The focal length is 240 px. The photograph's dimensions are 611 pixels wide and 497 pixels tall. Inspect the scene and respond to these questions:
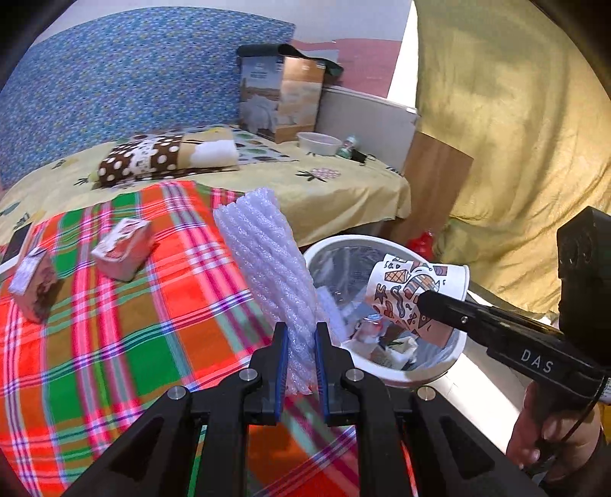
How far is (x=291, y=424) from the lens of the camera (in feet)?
0.483

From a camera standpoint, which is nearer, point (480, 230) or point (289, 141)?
point (480, 230)

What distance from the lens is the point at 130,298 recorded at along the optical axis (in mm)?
192

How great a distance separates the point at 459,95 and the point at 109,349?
1295 mm

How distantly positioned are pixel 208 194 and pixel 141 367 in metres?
0.420

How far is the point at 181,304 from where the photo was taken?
204mm

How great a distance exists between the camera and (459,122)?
0.715 metres

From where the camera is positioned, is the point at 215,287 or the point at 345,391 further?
the point at 215,287

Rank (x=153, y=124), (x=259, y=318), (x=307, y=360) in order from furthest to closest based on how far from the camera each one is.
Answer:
(x=153, y=124) > (x=259, y=318) > (x=307, y=360)

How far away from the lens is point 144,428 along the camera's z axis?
0.149 ft

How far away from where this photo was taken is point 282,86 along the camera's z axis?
88.3 centimetres

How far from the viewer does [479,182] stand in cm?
76.5

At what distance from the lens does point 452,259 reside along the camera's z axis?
0.952 m

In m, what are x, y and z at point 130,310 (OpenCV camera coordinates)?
(-0.170, 0.041, 0.183)

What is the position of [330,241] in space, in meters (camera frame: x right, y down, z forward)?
(0.039, -0.040, 0.338)

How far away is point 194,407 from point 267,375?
0.097 ft

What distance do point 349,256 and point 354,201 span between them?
49.1 cm

